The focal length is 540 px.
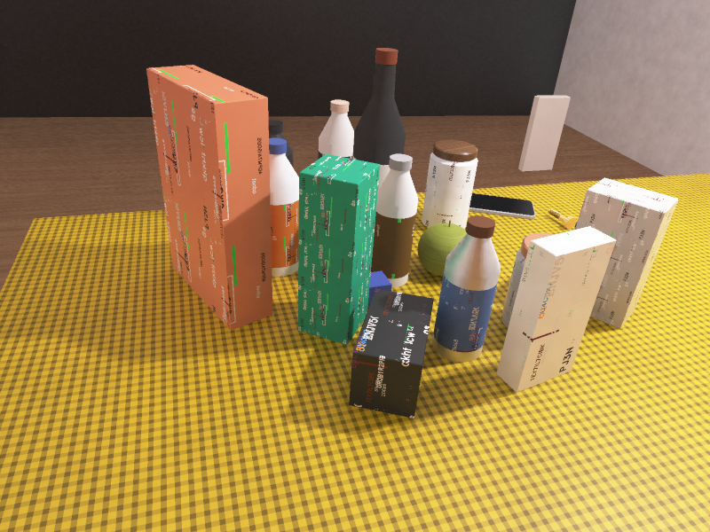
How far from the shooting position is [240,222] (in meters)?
0.605

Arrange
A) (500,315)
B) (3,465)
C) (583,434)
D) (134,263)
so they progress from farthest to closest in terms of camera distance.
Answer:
1. (134,263)
2. (500,315)
3. (583,434)
4. (3,465)

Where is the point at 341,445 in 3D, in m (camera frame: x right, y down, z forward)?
(-0.013, 0.175, 0.523)

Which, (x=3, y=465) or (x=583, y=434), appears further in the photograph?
(x=583, y=434)

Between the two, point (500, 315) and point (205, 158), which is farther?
point (500, 315)

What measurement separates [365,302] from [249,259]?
0.514 ft

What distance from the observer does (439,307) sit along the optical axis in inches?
24.88

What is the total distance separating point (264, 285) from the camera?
0.667 m

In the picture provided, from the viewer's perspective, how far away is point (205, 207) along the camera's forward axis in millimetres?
619

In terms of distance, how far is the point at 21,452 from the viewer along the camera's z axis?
0.494 metres

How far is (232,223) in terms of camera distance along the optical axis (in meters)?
0.598

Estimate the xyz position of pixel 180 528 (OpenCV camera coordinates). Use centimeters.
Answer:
(-14.3, 21.6, 44.0)

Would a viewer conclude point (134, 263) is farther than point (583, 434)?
Yes

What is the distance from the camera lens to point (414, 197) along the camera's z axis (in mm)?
717

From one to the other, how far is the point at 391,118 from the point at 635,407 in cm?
47.6

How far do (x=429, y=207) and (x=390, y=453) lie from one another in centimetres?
49.9

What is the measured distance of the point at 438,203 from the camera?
902 mm

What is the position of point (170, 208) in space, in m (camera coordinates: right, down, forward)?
(-0.246, -0.077, 0.718)

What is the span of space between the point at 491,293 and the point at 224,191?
1.026ft

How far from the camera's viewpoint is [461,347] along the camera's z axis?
0.630 metres

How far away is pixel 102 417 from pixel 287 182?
0.359 meters

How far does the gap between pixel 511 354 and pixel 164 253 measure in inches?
20.81

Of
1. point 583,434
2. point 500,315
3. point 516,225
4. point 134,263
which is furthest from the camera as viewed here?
point 516,225
